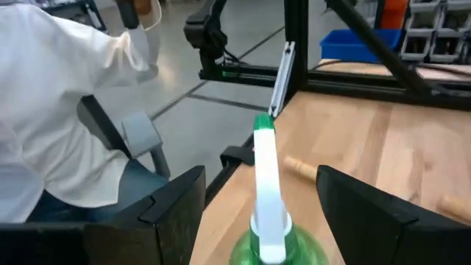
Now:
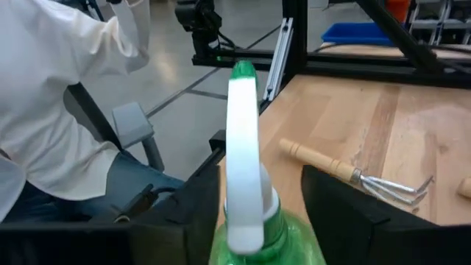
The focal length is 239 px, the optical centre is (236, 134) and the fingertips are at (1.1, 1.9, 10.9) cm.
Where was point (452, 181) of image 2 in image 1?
[433, 197]
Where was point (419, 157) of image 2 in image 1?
[406, 173]
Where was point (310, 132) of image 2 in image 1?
[311, 150]
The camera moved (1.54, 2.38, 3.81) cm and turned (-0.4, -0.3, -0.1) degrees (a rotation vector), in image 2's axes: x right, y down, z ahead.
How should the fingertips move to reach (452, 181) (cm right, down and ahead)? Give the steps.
In image 1: (433, 197)
Lens distortion: small
With the camera's turn undone = (433, 197) rotated by (0.4, 0.3, 0.1) degrees = (435, 196)
Disparity in x = 435 - 452 = -17 px
Pixels from centre = 435 - 236 = 199 px
Depth = (focal length * move right - pixels from centre * move ahead) / disparity = (239 * 1.54 - 199 * 3.81) / (-17) = (368.06 - 758.19) / (-17) = -390.13 / (-17) = 22.9 cm
Right of the camera: about 20.9 cm
Down from the camera: about 4.6 cm
Offset = (right, down, depth) - fingertips = (20.9, 4.6, 22.9) - (1.1, 1.9, 10.9) = (19.8, 2.7, 12.0) cm
Is that point where the fingertips would close? no
